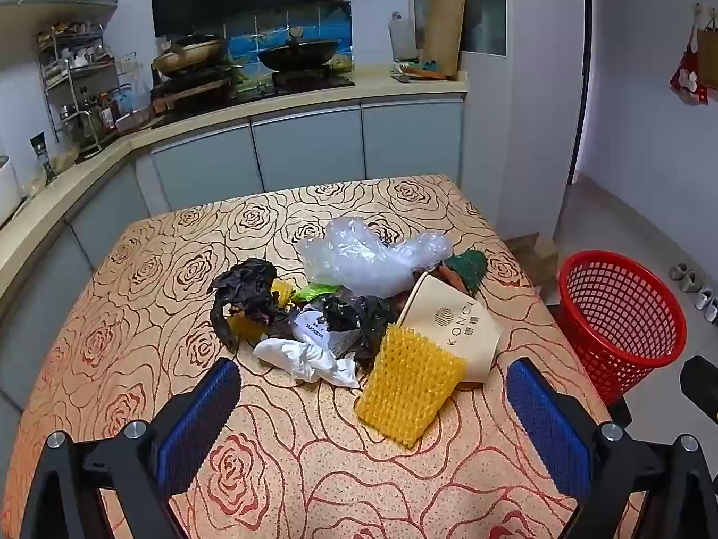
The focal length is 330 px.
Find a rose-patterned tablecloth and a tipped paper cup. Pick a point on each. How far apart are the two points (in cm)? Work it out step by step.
Rose-patterned tablecloth: at (276, 492), depth ≈ 19.4 cm
Tipped paper cup: at (451, 328), depth ≈ 26.0 cm
Offset in the image plane ≈ 17.9 cm
Depth offset = 26.0 - 19.4 = 6.6 cm
Distance = sqrt(offset in the image plane^2 + depth offset^2) = sqrt(17.9^2 + 6.6^2) = 19.1 cm
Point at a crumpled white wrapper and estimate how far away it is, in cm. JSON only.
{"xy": [308, 359], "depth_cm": 25.1}
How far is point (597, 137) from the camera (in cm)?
178.4
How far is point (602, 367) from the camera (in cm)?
29.1
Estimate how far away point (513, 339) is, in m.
0.292
